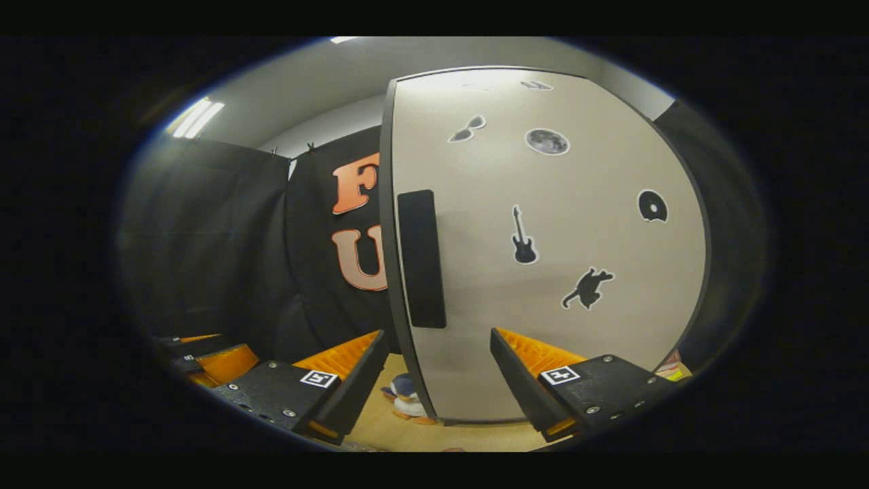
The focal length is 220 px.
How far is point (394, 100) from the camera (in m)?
0.206
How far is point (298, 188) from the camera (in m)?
0.709
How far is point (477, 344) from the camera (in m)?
0.183
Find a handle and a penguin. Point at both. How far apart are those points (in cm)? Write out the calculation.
Handle: at (421, 258), depth: about 17.9 cm
Penguin: at (406, 401), depth: about 36.6 cm
Gap across the image: about 37.6 cm
Depth gap = 36.6 - 17.9 = 18.7 cm
Total distance = sqrt(gap across the image^2 + depth gap^2) = sqrt(37.6^2 + 18.7^2) = 42.0 cm
